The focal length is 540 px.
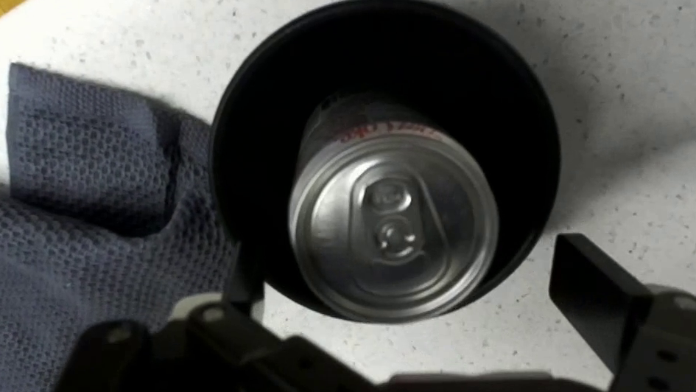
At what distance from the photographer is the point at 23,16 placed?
8.88 inches

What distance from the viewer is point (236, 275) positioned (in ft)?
0.44

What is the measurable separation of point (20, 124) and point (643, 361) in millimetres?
255

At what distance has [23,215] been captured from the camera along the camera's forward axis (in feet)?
0.75

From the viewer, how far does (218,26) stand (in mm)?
224

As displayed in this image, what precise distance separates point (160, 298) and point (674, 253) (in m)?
0.24

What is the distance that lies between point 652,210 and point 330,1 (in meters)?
0.17

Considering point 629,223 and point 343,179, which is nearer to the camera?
point 343,179

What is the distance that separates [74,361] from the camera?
9.7 cm

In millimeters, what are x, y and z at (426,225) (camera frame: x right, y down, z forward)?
(20, 8, 143)

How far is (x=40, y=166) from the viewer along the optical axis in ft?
0.81

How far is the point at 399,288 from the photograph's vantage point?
15.0 cm

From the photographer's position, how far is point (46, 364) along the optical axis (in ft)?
0.95

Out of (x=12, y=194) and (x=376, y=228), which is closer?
(x=376, y=228)

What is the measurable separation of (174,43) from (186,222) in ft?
0.26

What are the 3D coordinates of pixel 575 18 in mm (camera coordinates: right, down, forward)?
(87, -68, 218)

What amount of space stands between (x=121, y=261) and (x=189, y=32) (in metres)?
0.10

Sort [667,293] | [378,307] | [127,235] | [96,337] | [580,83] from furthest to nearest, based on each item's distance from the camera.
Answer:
[127,235]
[580,83]
[378,307]
[667,293]
[96,337]

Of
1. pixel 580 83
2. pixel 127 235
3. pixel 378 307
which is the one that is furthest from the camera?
pixel 127 235

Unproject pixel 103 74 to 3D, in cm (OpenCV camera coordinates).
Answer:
(-10.9, -5.4, 23.4)

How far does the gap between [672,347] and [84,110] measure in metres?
0.23

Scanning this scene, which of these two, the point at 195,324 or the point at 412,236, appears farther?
the point at 412,236

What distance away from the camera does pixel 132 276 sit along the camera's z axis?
0.24 metres
